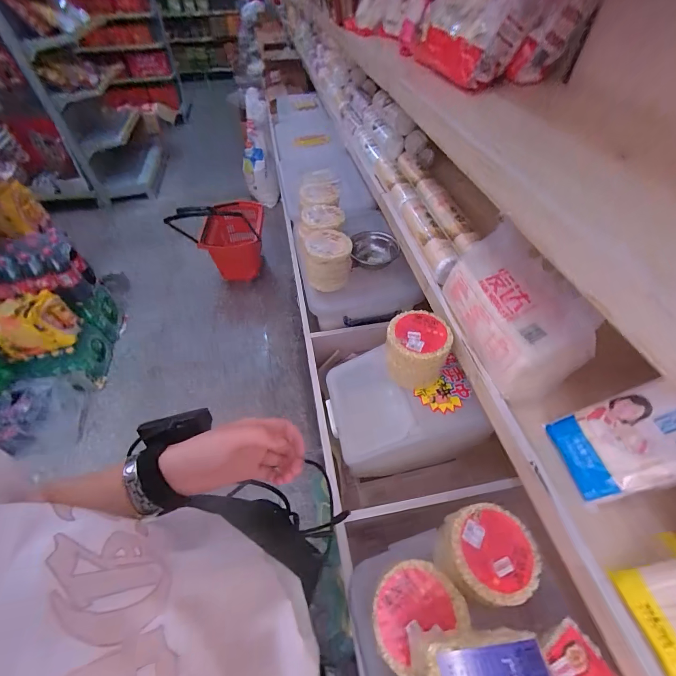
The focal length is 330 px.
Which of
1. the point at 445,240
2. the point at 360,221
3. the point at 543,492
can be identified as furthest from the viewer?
the point at 360,221

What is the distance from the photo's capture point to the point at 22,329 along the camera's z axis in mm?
1349

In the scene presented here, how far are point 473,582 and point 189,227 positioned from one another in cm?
158.0

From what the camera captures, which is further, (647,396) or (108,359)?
(108,359)

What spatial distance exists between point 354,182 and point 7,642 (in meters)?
1.322

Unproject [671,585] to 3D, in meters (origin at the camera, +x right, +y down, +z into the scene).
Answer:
(0.341, 0.253, 0.332)

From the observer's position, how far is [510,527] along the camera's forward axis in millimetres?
450

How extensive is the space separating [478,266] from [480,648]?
51.1cm

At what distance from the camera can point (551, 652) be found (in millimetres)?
372

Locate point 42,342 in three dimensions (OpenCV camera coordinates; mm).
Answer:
(-1267, 18, 1393)

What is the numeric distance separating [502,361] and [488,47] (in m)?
0.579

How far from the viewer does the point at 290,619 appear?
32.1cm

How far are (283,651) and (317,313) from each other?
67.6cm

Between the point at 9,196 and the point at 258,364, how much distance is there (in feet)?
4.293

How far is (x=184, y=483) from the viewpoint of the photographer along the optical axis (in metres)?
0.310

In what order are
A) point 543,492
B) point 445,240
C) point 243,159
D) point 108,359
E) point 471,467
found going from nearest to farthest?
point 543,492 → point 445,240 → point 471,467 → point 108,359 → point 243,159

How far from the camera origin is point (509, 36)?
0.584m

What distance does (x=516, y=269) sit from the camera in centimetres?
51.4

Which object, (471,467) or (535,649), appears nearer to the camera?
(535,649)

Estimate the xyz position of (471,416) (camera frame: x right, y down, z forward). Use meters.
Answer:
(0.242, 0.143, 0.590)

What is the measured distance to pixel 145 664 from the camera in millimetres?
171

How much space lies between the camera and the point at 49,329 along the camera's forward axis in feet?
4.569

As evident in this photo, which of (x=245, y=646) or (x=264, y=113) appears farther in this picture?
(x=264, y=113)
